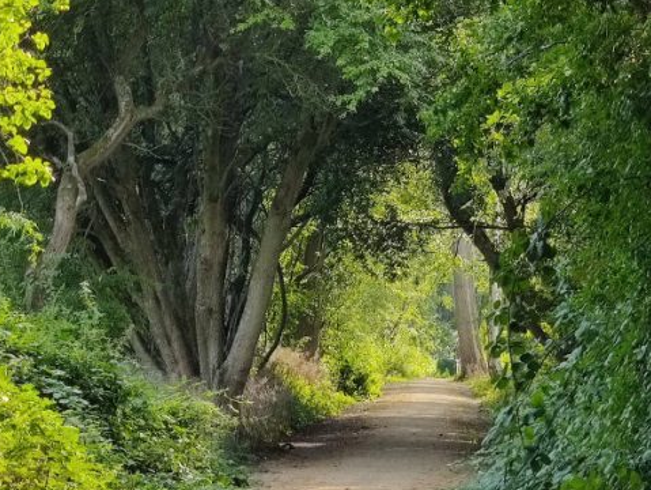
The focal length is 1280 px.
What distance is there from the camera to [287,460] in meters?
23.7

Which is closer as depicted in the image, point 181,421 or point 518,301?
point 518,301

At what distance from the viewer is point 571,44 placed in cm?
908

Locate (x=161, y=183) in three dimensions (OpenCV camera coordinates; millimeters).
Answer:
(-3253, -1232, 25489)

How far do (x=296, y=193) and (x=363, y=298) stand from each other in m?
17.0

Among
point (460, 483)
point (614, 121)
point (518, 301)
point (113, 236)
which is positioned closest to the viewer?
point (614, 121)

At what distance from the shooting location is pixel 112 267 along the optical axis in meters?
24.5

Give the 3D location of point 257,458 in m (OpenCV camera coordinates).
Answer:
(-1.22, 3.84, 23.41)

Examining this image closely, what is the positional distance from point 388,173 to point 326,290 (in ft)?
33.1

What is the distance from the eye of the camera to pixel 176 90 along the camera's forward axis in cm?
2071

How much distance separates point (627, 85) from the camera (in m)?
8.86

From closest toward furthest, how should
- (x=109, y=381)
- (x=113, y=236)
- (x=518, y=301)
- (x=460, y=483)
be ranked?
(x=518, y=301) → (x=109, y=381) → (x=460, y=483) → (x=113, y=236)

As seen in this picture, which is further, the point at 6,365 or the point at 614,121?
the point at 6,365

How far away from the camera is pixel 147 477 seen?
15812 millimetres

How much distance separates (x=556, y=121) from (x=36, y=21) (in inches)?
470

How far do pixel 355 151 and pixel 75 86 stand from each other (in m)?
5.61

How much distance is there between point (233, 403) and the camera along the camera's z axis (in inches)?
922

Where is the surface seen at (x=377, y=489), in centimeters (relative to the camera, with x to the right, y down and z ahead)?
(79, 367, 1950)

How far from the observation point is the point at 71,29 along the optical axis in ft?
66.2

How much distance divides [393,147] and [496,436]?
11547mm

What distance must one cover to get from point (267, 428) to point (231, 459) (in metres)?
5.15

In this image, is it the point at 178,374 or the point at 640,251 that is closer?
the point at 640,251

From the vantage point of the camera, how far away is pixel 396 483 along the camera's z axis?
20.2 metres
